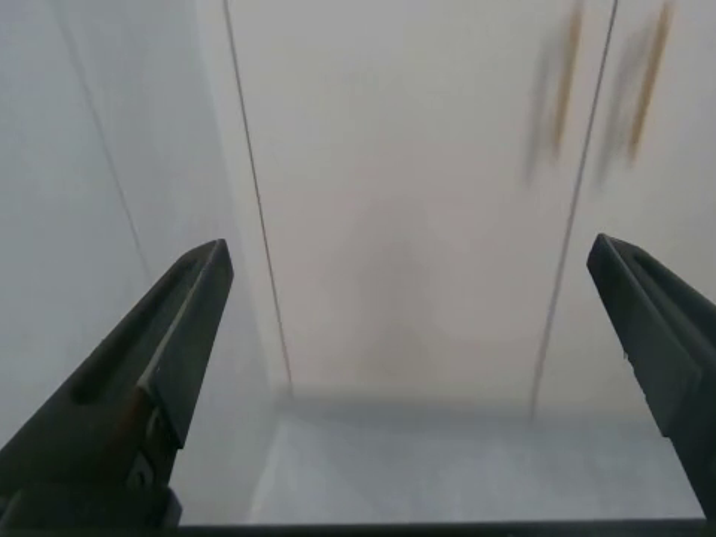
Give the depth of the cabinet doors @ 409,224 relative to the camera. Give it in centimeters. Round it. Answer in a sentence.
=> The z-distance from the camera to the cabinet doors @ 409,224 is 62 cm.
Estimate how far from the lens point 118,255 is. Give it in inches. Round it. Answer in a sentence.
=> In this image, the depth of point 118,255 is roughly 18 in.
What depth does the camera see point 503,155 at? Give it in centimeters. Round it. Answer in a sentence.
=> From the viewpoint of this photo, point 503,155 is 56 cm away.
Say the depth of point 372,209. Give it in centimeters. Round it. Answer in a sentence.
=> The distance from the camera to point 372,209 is 61 cm.
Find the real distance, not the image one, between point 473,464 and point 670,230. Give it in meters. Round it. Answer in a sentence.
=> The Euclidean distance from point 473,464 to point 670,230 measures 0.48 m.
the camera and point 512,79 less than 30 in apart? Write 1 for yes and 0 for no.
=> 1
